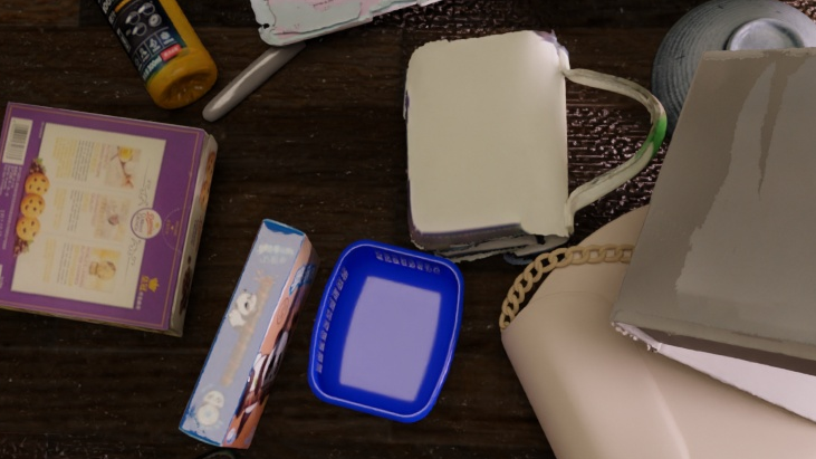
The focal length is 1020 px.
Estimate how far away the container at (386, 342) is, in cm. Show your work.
Opposite edges: (408, 249), (366, 413)
Real span ≈ 11.8 cm
Span in the image = √((408 − 366)² + (413 − 249)²) = 169 px
Distance from the camera = focal length × real span / span in the image = 1020 × 11.8 / 169 = 71.2 cm
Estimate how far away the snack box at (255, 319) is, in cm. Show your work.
Opposite edges: (297, 229), (210, 444)
Real span ≈ 16.0 cm
Span in the image = √((297 − 210)² + (444 − 229)²) = 232 px
Distance from the camera = focal length × real span / span in the image = 1020 × 16.0 / 232 = 70.3 cm
